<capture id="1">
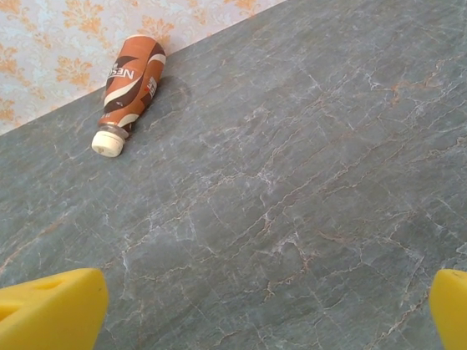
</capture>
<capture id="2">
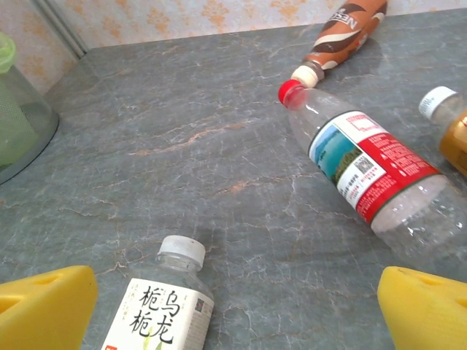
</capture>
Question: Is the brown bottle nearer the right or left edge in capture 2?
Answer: right

